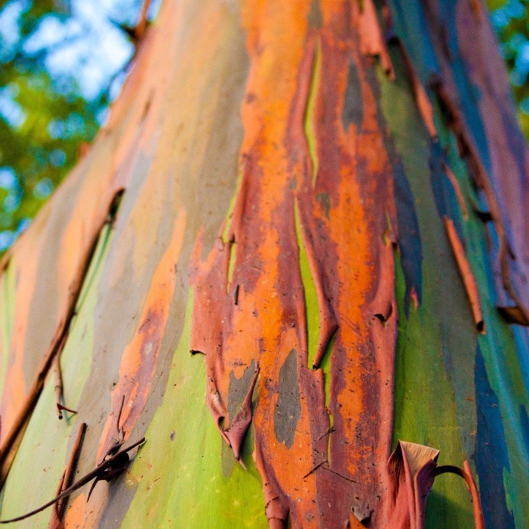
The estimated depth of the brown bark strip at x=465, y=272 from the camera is 45.4in.
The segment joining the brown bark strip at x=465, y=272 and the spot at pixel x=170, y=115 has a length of 21.0in.
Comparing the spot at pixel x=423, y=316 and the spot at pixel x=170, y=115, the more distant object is the spot at pixel x=170, y=115.
